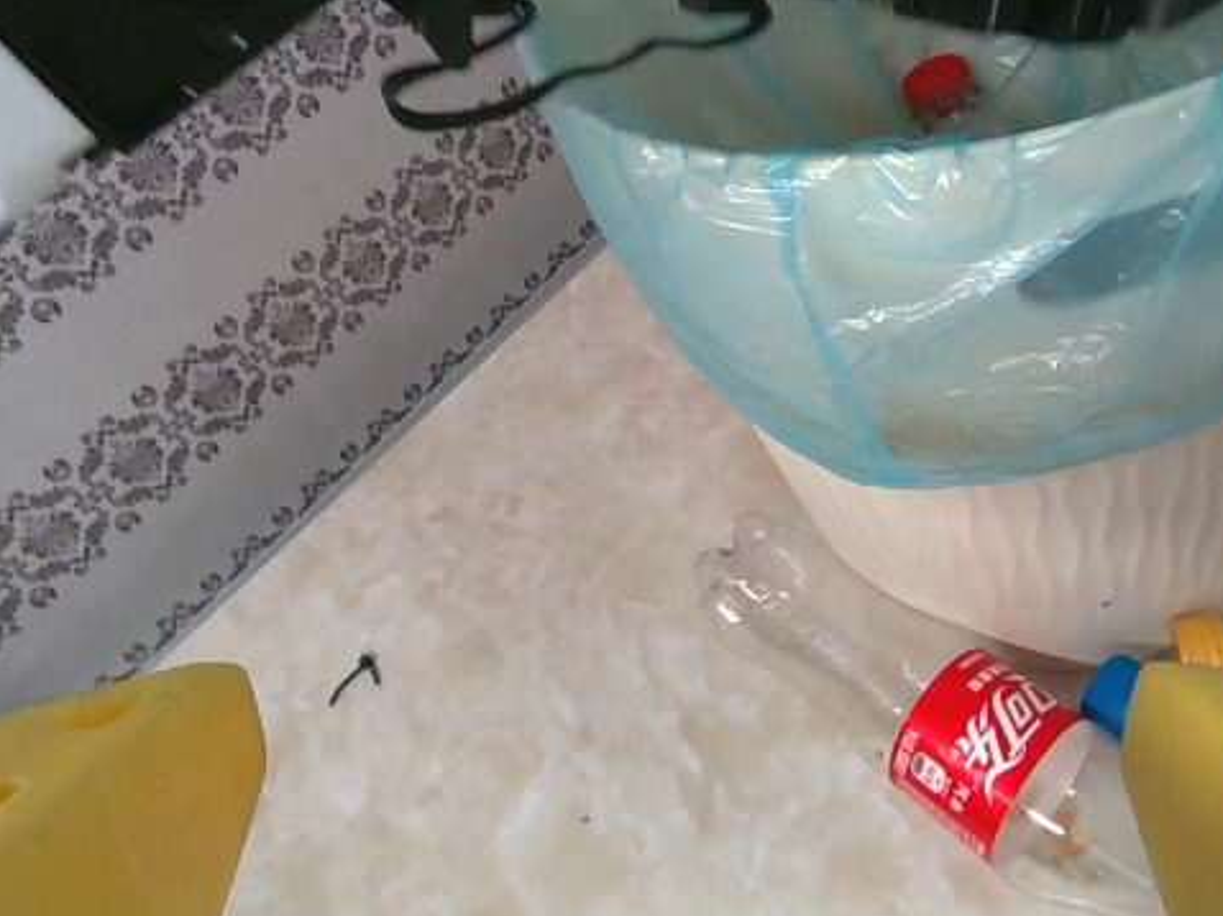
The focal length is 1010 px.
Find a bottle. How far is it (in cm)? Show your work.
Position in the image: (970, 738)
Opposite edges: (897, 787), (997, 661)
Size in pixels = sqrt((997 - 897)^2 + (787 - 661)^2) = 161 px
Physical size ≈ 5.9 cm
Depth = focal length * physical size / size in pixels = 1010 * 5.9 / 161 = 37.0 cm
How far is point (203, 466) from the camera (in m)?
0.62
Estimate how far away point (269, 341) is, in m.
0.63
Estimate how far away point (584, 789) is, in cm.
44.7
